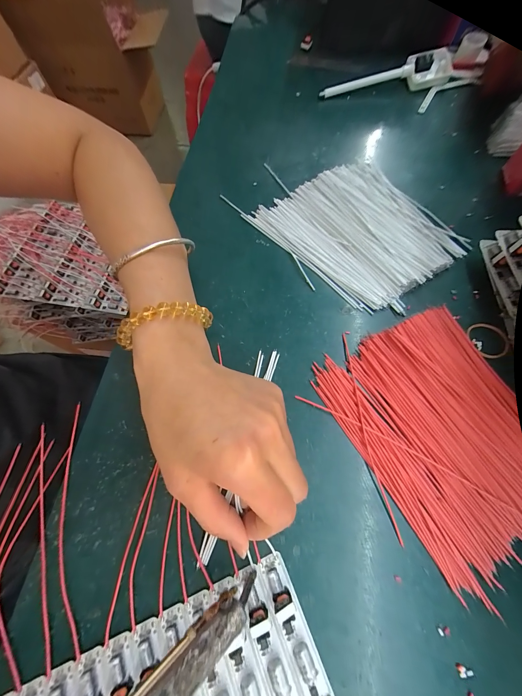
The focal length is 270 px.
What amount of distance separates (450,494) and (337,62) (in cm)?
51.6

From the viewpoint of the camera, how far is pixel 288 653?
14.5 centimetres

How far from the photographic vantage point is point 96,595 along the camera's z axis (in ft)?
0.511

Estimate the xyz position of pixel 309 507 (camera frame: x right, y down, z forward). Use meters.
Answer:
(0.031, 0.102, 0.172)

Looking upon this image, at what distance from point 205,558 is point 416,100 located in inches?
19.92

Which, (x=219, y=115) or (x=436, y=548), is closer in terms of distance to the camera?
(x=436, y=548)

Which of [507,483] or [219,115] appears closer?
[507,483]

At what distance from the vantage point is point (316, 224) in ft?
0.841

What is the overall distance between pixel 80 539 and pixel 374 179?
37.9cm

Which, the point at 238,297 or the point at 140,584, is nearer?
the point at 140,584

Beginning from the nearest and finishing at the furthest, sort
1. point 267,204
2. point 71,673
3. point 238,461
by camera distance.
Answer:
point 238,461
point 71,673
point 267,204

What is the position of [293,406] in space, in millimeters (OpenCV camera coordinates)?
(24, 43, 196)

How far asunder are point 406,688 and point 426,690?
1.0cm

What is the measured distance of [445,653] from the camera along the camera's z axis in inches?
5.73

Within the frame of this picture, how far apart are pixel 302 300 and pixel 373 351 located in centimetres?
7.1

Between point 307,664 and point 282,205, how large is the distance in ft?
1.085

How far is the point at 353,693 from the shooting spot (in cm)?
14.0

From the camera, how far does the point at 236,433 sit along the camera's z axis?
12.9 cm

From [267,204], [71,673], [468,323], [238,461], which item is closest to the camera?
[238,461]

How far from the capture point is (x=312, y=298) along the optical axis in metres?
0.230

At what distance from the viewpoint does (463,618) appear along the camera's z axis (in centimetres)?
15.1

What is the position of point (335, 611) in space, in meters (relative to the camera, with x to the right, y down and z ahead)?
(0.042, 0.150, 0.153)

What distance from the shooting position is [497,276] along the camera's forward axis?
22.3 centimetres
